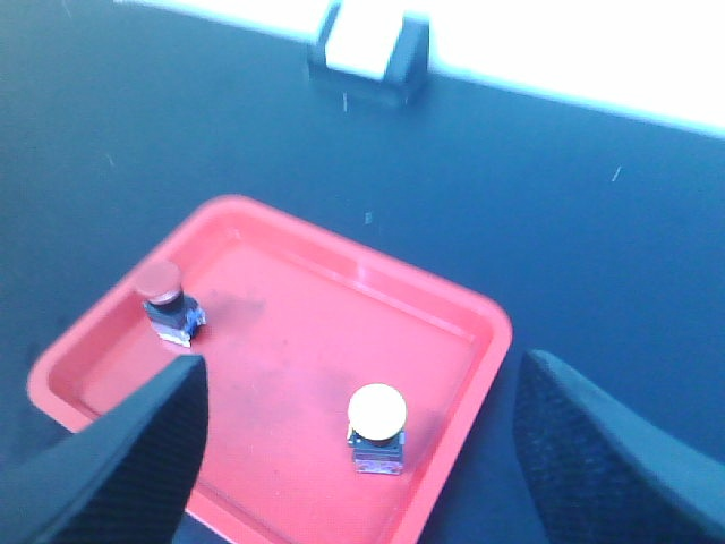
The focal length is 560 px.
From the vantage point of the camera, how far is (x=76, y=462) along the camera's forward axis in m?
0.08

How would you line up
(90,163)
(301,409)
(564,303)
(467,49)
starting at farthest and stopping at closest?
1. (467,49)
2. (90,163)
3. (564,303)
4. (301,409)

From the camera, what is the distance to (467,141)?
694 millimetres

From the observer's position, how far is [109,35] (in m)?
0.91

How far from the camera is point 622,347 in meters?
0.49

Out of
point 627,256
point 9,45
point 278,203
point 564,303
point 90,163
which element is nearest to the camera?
point 564,303

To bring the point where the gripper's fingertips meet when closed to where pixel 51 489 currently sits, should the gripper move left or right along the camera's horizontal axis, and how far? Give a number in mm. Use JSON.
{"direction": "left", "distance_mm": 38}

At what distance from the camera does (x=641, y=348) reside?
491mm

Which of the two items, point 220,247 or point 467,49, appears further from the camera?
point 467,49

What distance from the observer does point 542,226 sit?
592mm

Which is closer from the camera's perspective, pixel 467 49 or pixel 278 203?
pixel 278 203

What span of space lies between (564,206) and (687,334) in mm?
179

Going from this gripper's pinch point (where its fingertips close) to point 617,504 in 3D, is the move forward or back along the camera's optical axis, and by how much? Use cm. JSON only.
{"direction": "back", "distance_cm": 4.1}

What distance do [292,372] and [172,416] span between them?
15.34 inches

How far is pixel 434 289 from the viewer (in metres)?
0.50

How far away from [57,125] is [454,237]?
1.795ft

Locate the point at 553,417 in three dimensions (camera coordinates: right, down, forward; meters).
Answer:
(0.034, 0.029, 0.101)

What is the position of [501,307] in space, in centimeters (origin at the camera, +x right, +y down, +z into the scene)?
(13.1, 5.0, 52.3)

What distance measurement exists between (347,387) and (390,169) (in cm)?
29.1

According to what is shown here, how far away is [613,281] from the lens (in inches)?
21.29

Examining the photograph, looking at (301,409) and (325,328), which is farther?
(325,328)

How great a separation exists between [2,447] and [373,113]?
21.20 inches

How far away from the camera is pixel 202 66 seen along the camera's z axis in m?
0.83

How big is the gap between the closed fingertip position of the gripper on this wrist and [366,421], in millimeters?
262

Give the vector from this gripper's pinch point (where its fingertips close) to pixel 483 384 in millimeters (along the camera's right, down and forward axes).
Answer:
(94, 72, 315)

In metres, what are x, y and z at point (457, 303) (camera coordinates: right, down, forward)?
(0.084, 0.043, 0.490)

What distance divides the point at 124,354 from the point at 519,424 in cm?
45.4
